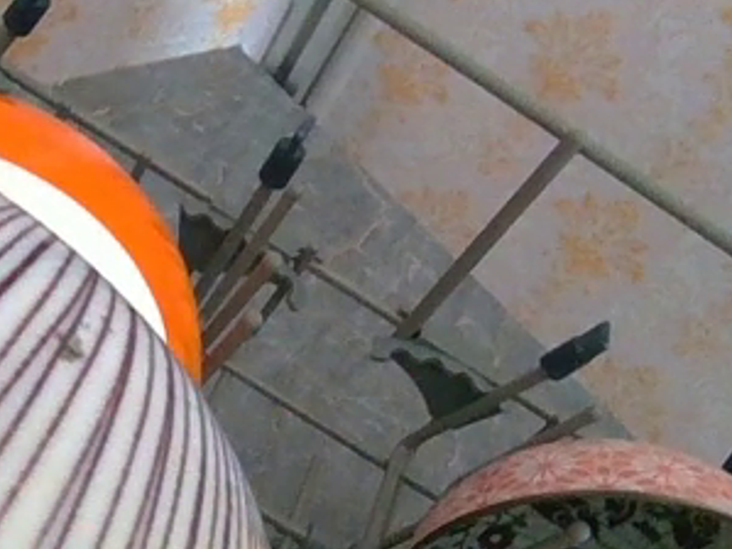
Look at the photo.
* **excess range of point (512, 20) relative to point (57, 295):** 17.6 inches
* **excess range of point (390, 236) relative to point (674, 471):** 10.3 inches
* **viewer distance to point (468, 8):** 20.7 inches
